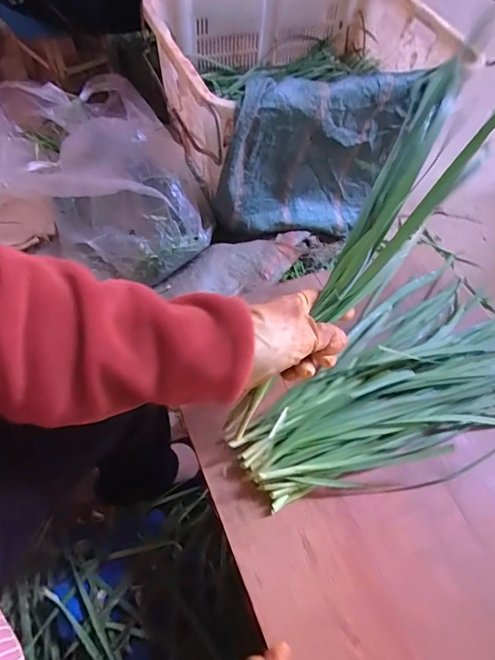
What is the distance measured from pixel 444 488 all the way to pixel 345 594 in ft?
0.483

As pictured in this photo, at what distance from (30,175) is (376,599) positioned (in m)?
1.002

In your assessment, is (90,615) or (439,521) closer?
(439,521)

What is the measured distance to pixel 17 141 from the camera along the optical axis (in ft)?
3.525

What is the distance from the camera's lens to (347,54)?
118.5cm

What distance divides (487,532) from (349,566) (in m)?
0.149

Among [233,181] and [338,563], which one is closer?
[338,563]

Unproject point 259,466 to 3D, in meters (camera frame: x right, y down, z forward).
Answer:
(0.012, 0.133, 0.402)

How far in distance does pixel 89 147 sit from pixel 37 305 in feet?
2.584

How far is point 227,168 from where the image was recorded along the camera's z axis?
79.2cm

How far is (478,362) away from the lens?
19.48 inches

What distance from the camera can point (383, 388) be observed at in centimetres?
44.2

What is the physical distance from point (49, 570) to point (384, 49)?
133.3cm

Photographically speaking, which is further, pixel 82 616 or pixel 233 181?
pixel 233 181

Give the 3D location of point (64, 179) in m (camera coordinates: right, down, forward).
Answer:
(-0.387, -0.318, 0.872)

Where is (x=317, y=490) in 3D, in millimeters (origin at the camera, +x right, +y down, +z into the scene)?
(70, 160, 413)

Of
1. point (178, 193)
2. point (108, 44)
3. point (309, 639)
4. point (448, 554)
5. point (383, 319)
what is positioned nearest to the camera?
point (309, 639)

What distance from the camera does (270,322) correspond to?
12.01 inches

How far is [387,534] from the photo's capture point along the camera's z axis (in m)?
0.402

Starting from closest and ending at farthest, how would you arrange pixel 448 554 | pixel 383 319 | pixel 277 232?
pixel 448 554 < pixel 383 319 < pixel 277 232

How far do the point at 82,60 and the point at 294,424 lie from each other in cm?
119.3

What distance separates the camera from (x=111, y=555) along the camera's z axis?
1.803ft

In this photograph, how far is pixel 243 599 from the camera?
1.876 ft
